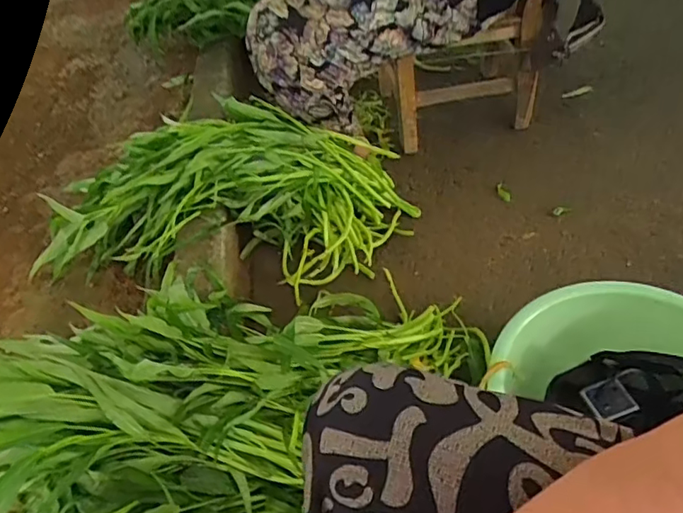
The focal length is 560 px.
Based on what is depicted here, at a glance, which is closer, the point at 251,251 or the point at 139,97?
the point at 251,251

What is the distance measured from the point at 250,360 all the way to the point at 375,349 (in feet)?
0.63

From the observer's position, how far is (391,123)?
5.243ft

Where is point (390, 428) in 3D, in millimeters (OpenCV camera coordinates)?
(30, 107, 352)

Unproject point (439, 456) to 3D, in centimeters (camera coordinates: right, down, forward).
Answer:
(5.8, 11.8, 33.4)

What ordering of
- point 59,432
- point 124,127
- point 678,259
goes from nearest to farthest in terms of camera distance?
point 59,432, point 678,259, point 124,127

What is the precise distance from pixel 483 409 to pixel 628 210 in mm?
910

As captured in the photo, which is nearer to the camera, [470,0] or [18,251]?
[470,0]

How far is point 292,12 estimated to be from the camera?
0.92 m

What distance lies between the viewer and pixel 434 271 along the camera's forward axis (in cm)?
109.2

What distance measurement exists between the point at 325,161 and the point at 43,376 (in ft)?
2.11

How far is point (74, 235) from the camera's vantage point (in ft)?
3.63

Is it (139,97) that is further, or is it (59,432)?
(139,97)

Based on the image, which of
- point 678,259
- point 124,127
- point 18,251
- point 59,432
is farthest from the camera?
point 124,127

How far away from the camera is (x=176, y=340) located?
737 millimetres

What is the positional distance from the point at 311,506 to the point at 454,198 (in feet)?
3.26

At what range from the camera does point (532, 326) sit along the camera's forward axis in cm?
83.3

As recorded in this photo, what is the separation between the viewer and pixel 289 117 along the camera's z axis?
1.06m

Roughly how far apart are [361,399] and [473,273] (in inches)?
30.33

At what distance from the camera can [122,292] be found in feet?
3.62

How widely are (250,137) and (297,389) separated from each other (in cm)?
49.8

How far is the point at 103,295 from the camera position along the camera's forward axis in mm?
1121

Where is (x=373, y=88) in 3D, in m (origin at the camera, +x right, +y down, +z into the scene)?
(0.094, -0.494, 1.657)
